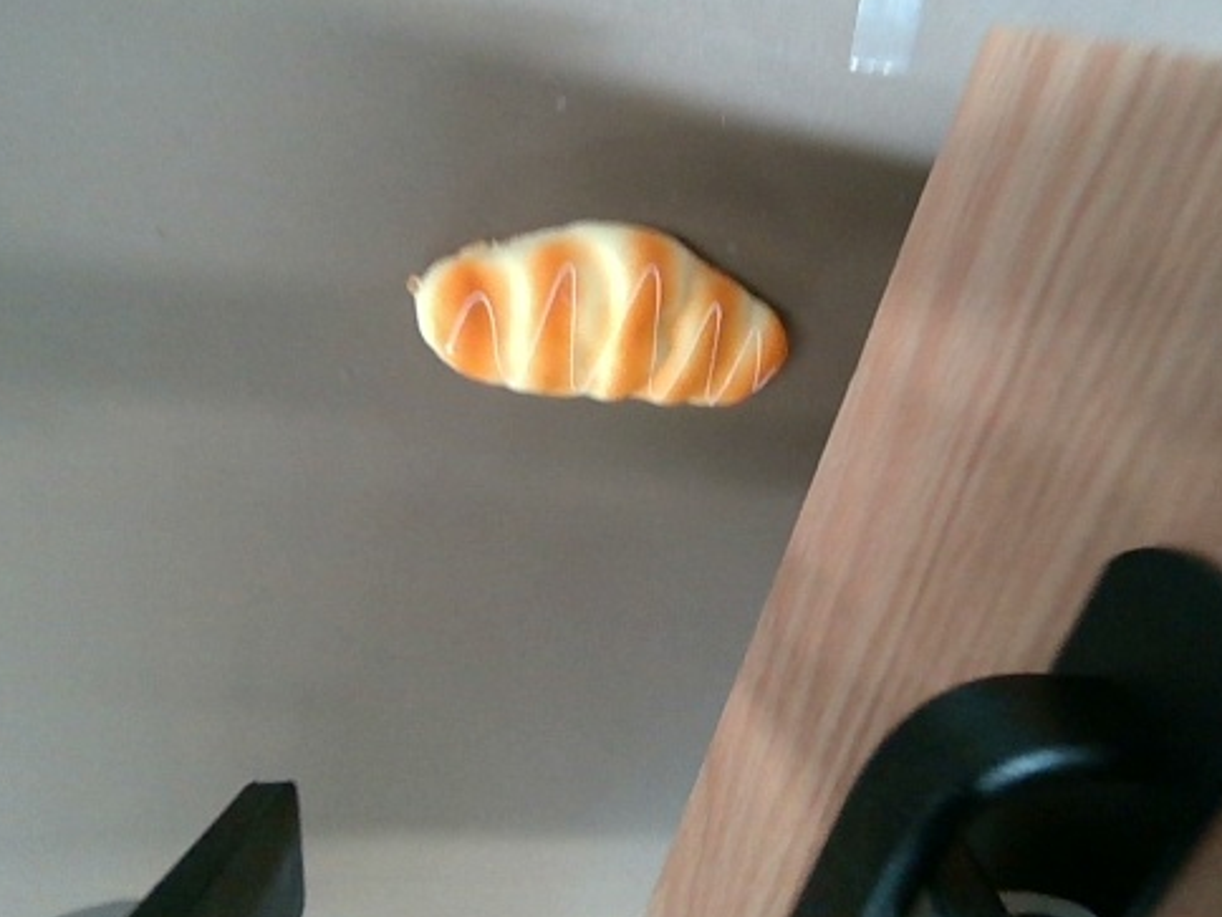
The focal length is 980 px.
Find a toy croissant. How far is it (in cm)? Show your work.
Position in the image: (609, 311)
Edges: (416, 301), (779, 321)
Apparent size = √((779 - 416)² + (321 - 301)²) = 364 px
Real size ≈ 13.1 cm
Depth = focal length · real size / apparent size = 980 · 13.1 / 364 = 35.3 cm
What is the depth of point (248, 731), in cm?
40.5
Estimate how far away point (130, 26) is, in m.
0.290
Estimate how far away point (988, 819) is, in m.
0.124
